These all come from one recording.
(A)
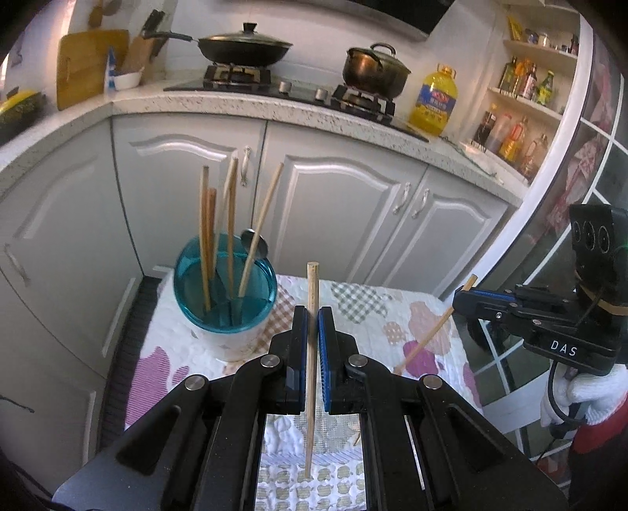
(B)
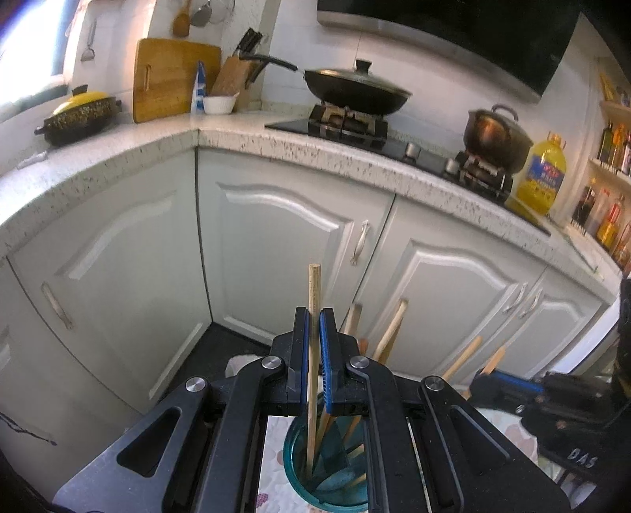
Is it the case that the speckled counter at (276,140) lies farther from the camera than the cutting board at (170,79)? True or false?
false
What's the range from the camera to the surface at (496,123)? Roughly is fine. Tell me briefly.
The camera depth at the surface at (496,123) is 43 cm.
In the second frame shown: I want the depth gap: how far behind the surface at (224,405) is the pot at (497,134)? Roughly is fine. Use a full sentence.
The range offset of the pot at (497,134) beyond the surface at (224,405) is 38 cm.
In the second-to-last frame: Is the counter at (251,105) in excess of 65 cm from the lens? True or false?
false
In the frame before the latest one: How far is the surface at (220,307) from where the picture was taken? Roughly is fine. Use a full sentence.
The estimated depth of the surface at (220,307) from the camera is 27 cm.
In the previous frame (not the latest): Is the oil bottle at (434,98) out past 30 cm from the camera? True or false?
true
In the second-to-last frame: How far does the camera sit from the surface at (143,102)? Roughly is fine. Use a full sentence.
The camera is separated from the surface at (143,102) by 39 cm.
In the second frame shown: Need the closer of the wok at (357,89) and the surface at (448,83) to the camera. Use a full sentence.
Between the surface at (448,83) and the wok at (357,89), the nearer to the camera turns out to be the wok at (357,89).
